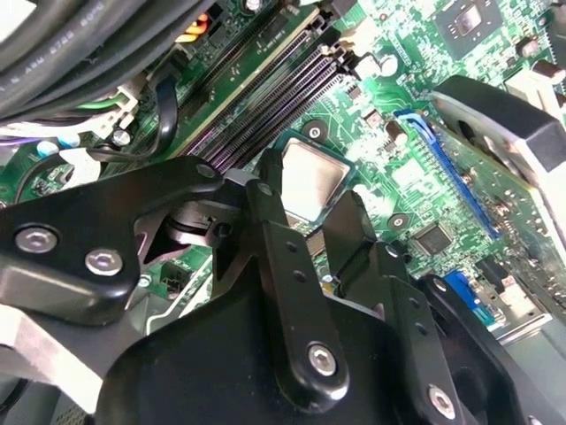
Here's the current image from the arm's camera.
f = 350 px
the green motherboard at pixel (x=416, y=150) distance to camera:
0.17 metres.
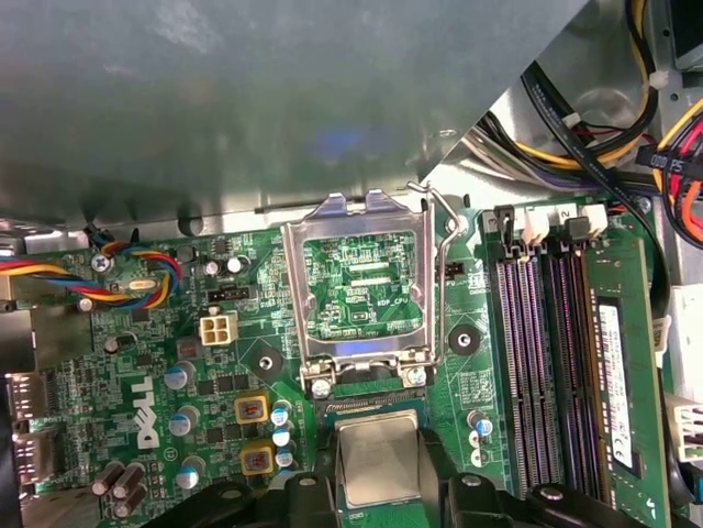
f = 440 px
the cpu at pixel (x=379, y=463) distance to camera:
0.15 metres.
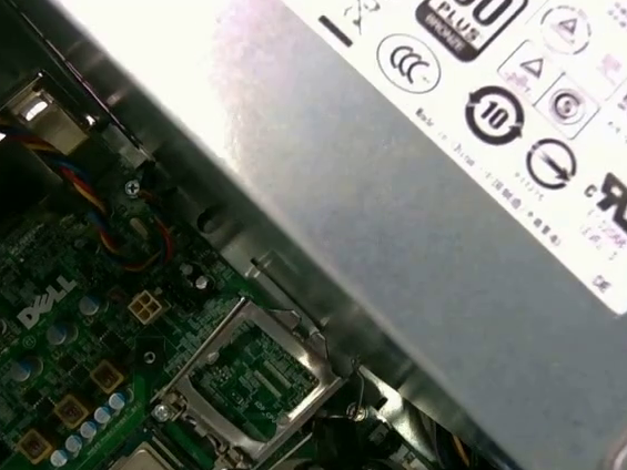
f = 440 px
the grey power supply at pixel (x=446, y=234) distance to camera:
0.05 metres.
